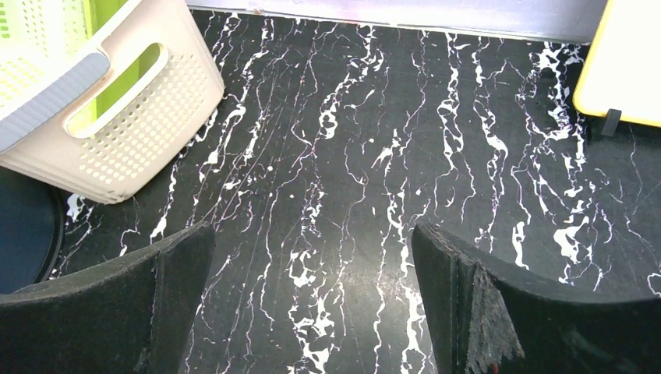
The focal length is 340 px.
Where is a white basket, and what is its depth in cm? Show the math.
Pixel: (100, 163)
Edge pixels: (35, 178), (201, 37)
Size in pixels = sqrt((201 - 35)^2 + (178 - 37)^2) = 218 px
True size: about 21.9 cm
Distance from the camera = focal length * true size / size in pixels = 340 * 21.9 / 218 = 34.2 cm
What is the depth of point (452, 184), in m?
0.413
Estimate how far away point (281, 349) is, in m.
0.362
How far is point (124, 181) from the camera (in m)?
0.395
